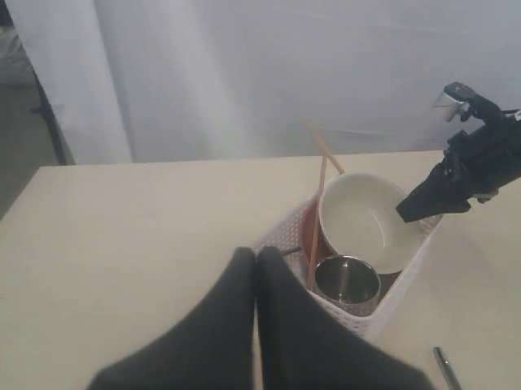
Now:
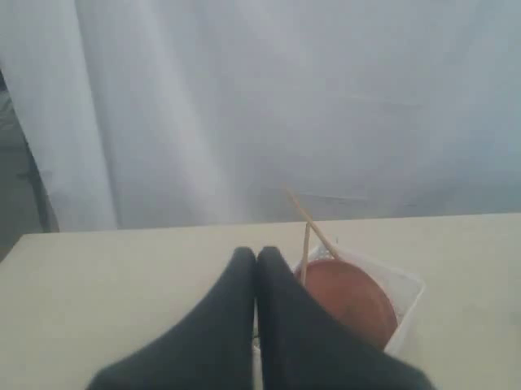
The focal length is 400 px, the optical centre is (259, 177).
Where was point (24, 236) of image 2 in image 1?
[40, 168]
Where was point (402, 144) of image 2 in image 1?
[426, 74]
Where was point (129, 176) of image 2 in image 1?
[140, 110]
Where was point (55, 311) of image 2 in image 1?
[74, 241]
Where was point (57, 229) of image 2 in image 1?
[73, 164]
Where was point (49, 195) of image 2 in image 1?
[62, 129]
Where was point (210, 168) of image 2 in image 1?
[223, 102]
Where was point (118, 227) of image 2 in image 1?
[132, 162]
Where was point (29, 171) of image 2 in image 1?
[40, 105]
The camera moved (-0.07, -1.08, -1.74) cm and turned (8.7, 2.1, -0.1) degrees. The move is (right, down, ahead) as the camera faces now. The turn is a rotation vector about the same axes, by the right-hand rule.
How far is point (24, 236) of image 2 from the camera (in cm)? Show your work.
In image 1: (40, 168)
Lens distortion: small
With the camera's turn undone = (40, 168) rotated by (-8.7, -2.1, 0.1) degrees = (19, 229)
Shift in y = 229 - 236 = -7 px, too small to triangulate
Estimated depth ≈ 74.5 cm
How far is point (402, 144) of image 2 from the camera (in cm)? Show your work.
In image 1: (426, 74)
Lens distortion: small
With the camera's turn undone = (426, 74) rotated by (-8.7, -2.1, 0.1) degrees = (405, 138)
Shift in y = 138 - 144 = -6 px, too small to triangulate
Estimated depth ≈ 105.0 cm
